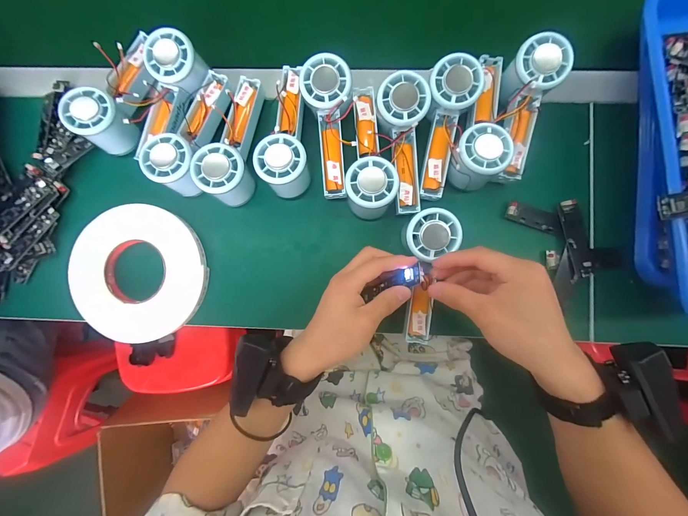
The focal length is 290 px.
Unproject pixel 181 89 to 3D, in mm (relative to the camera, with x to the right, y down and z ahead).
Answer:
(-196, -202, 350)

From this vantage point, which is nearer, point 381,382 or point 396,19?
point 381,382

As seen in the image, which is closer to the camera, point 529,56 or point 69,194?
point 529,56

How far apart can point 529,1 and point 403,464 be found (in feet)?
2.439

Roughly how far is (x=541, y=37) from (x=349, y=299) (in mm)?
345

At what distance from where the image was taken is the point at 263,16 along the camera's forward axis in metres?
0.577

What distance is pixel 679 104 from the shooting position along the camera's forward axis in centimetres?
28.1

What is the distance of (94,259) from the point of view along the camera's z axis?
36.5 centimetres

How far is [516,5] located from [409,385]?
2.229 feet

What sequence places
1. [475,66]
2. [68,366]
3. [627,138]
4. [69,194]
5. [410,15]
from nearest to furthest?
1. [475,66]
2. [627,138]
3. [69,194]
4. [410,15]
5. [68,366]

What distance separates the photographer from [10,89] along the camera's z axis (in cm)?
39.0

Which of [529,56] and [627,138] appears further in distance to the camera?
[627,138]

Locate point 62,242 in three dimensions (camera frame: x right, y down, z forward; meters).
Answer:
(-0.373, -0.020, 0.385)

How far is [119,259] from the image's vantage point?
1.261ft

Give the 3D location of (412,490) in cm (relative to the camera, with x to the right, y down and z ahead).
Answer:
(6.2, 20.9, 26.1)

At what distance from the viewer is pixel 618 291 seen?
0.343 m

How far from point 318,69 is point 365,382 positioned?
40.7cm

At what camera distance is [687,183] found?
0.906 feet

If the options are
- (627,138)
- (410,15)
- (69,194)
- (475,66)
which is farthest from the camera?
(410,15)

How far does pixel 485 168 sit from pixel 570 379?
209 millimetres

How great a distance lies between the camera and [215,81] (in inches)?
14.09

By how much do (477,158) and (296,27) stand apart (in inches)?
21.62

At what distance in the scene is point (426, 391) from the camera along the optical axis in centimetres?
38.8
